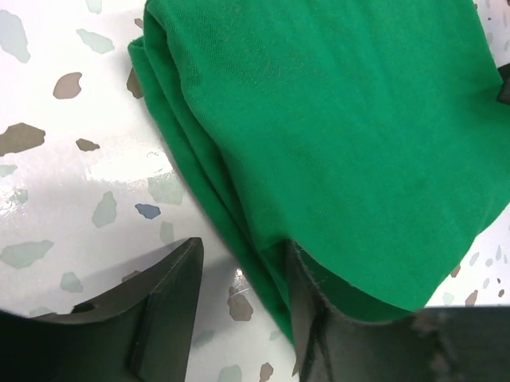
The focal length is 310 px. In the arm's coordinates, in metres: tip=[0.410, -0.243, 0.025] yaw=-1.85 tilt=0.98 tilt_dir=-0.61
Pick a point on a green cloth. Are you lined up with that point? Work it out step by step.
Green cloth: at (340, 127)
Going straight down, the gripper lands at: (235, 243)
Offset right in the picture ≈ 0.057 m
Offset up in the picture ≈ 0.063 m
Picture right, in the arm's axes = (cos(yaw), sin(yaw)) = (cos(-1.85), sin(-1.85)) = (-0.276, -0.961)
Picture up, in the arm's axes = (-sin(yaw), cos(yaw)) = (0.961, -0.276)
Move = offset right × picture right + offset up × picture up = 0.057 × (-0.276, -0.961) + 0.063 × (0.961, -0.276) = (0.045, -0.072) m
Goal = tip + move = (0.410, -0.243) + (0.045, -0.072) = (0.455, -0.315) m
Length of the move = √(0.045² + (-0.072)²) = 0.085 m
Lined up (within 0.02 m)? 0.085 ≥ 0.02, so no
